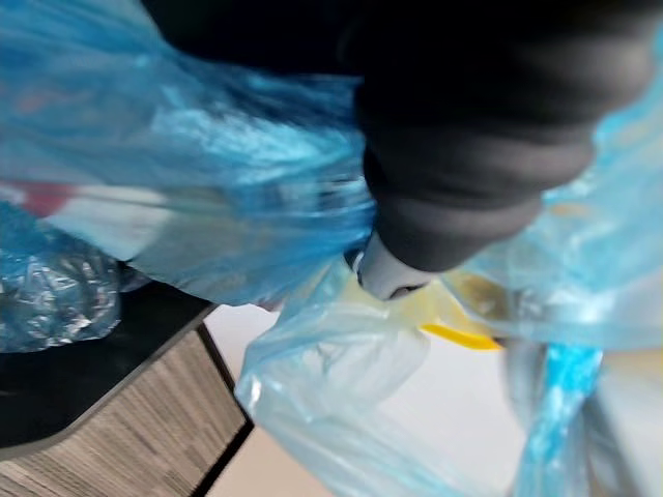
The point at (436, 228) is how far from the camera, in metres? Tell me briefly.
0.070 metres or so.
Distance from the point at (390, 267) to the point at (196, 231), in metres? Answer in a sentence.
It comes to 0.071 metres.
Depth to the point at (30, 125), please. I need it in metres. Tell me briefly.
Depth: 0.099 metres.
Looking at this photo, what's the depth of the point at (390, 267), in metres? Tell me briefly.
Looks like 0.094 metres.
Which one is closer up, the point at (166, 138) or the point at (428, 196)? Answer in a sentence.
The point at (428, 196) is the nearer one.
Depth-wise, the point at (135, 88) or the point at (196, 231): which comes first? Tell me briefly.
Should be the point at (135, 88).
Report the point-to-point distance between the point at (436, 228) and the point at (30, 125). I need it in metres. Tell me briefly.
0.129 metres
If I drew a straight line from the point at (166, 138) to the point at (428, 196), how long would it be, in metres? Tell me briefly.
Around 0.082 metres.
